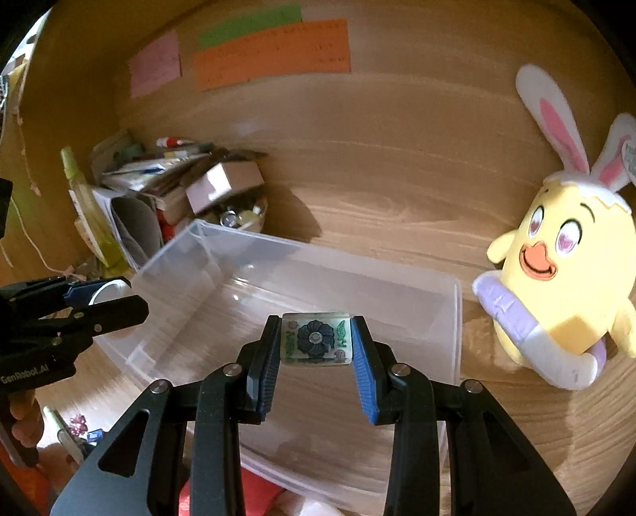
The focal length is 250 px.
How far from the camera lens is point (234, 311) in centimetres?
24.5

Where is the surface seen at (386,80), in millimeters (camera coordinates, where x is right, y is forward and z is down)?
(70, 181, -178)

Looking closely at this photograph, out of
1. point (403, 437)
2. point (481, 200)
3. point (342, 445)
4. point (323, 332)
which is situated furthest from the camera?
point (481, 200)

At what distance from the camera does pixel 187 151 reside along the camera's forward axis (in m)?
0.266

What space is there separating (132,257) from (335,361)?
0.940 feet

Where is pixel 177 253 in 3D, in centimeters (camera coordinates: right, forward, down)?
(-13.6, 21.9, -1.1)

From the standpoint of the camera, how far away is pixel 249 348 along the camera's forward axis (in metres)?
0.095

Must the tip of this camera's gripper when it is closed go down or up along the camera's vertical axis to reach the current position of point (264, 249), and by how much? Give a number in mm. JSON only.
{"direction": "up", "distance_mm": 49}

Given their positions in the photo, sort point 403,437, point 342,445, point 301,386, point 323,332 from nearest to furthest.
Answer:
point 403,437 < point 323,332 < point 342,445 < point 301,386

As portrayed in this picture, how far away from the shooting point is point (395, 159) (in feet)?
0.769

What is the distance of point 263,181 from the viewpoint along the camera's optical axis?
30.9 centimetres

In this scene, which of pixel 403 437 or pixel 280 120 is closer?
pixel 403 437

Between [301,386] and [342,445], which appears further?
[301,386]

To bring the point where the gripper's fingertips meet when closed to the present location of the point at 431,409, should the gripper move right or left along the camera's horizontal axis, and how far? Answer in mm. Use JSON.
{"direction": "right", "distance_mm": 33}

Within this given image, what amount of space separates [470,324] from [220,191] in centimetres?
30.6

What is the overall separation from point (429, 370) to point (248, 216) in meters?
0.249

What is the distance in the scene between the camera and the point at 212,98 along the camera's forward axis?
0.824ft

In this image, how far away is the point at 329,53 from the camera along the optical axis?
17.9 centimetres

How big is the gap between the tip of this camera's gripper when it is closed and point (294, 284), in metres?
0.109

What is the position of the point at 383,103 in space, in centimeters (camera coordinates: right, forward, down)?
(6.9, 19.9, -15.9)

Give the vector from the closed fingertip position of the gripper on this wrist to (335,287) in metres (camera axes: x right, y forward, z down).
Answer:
(0.018, 0.087, -0.015)

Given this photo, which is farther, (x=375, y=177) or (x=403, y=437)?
(x=375, y=177)

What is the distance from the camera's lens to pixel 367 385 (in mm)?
77

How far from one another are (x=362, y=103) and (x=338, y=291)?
0.190m

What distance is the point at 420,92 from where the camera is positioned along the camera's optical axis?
177 mm

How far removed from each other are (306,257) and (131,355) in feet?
0.634

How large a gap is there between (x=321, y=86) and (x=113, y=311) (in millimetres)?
267
